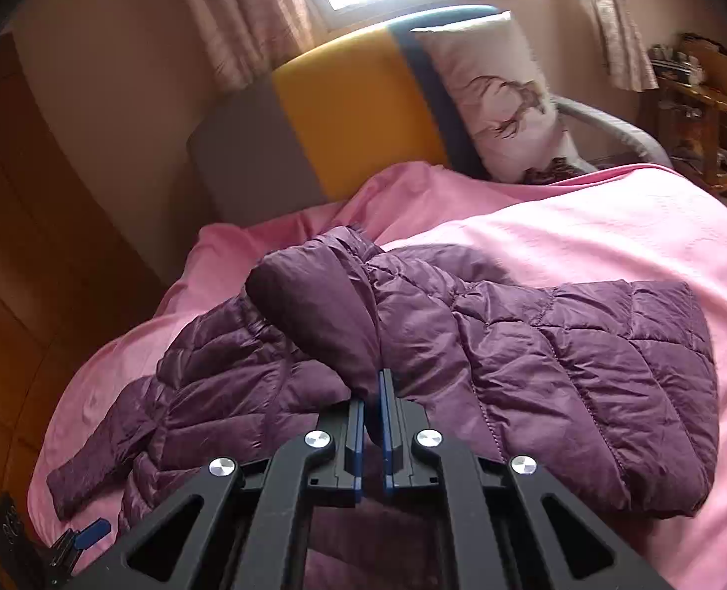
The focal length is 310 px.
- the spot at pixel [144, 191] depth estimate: 110.3cm
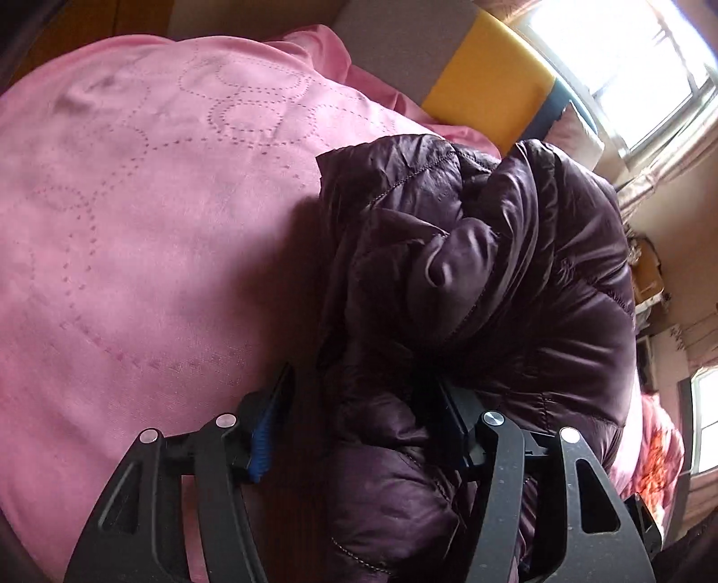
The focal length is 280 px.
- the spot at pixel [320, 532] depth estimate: 10.4cm
